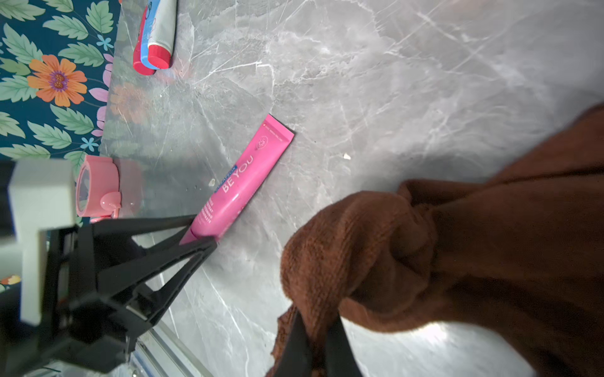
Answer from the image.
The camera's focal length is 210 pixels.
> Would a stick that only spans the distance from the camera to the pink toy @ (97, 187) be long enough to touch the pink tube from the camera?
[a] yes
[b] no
[a] yes
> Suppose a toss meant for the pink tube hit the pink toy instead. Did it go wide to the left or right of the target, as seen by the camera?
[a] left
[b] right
[a] left
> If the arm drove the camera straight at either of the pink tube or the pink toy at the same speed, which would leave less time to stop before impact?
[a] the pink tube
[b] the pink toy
[a] the pink tube
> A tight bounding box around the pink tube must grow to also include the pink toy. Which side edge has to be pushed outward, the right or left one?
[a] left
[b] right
[a] left
